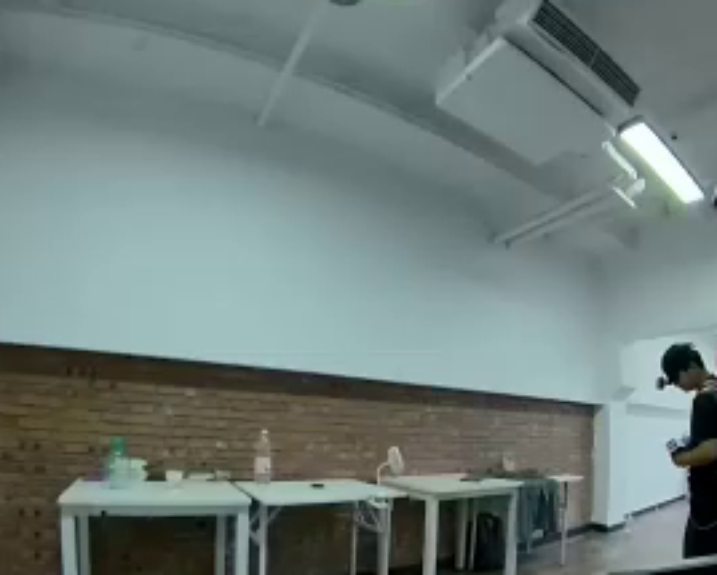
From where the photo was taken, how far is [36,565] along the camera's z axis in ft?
4.56

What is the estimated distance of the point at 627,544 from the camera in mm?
2782

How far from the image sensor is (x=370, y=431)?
2.54 meters

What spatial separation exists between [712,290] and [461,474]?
299.1cm

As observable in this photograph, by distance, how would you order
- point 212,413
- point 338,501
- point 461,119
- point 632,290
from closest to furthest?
1. point 338,501
2. point 212,413
3. point 461,119
4. point 632,290

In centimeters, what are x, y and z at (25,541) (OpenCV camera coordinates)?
(-172.2, 118.8, 141.1)

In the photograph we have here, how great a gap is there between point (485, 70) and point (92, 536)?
3245 millimetres

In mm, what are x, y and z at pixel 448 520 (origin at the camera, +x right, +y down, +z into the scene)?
(657, 1618, 2498)

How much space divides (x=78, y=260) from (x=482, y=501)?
2.96 metres

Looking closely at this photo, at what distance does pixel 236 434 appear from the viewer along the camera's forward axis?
2131mm

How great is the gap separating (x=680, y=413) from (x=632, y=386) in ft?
4.75

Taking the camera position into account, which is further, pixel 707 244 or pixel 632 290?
pixel 632 290

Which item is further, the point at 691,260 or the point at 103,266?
the point at 691,260

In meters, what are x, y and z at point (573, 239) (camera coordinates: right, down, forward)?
(2.180, -0.561, 3.965)

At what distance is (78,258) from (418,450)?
2443 mm

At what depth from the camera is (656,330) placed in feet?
11.77

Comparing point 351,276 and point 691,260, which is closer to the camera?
point 351,276

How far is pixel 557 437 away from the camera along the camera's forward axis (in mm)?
3446

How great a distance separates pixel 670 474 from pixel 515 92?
4763 millimetres

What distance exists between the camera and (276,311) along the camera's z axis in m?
2.34

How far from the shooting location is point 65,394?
5.813 ft

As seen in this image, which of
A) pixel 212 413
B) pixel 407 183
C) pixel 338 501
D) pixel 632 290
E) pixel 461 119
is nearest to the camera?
pixel 338 501

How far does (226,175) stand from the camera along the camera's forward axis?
8.023 ft
